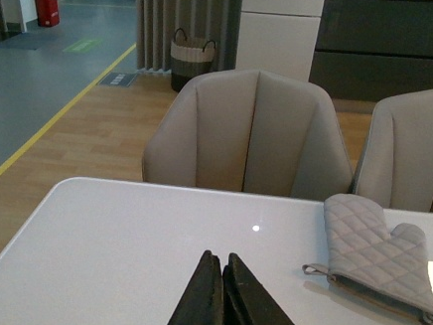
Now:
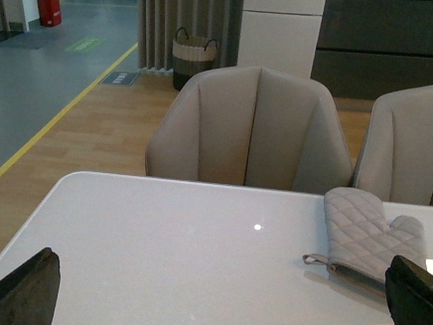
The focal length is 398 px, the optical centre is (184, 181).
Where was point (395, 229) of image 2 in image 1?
[397, 237]
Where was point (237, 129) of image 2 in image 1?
[236, 134]
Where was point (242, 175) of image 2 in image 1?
[241, 180]
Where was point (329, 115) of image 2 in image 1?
[328, 120]
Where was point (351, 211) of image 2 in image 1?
[351, 218]
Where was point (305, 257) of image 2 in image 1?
[305, 267]
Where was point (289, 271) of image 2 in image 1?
[288, 282]
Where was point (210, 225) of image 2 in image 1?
[207, 233]
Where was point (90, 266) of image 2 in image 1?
[85, 277]
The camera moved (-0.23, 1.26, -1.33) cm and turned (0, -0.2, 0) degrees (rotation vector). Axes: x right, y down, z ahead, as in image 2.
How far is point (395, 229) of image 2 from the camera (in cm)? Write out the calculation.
Same point in image 1: (397, 237)
Lens distortion: small
Corrected for the turn = (397, 237) rotated by (0, 0.2, 0) degrees = (399, 237)
Disparity in y = 237 - 229 = 8 px, too small to triangulate
Depth ≈ 64.3 cm
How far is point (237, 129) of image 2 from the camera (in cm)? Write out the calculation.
Same point in image 1: (236, 134)
Lens distortion: small
Corrected for the turn = (236, 134) rotated by (0, 0.2, 0) degrees = (237, 134)
Disparity in y = 134 - 129 = 5 px, too small to triangulate
Depth ≈ 90.5 cm
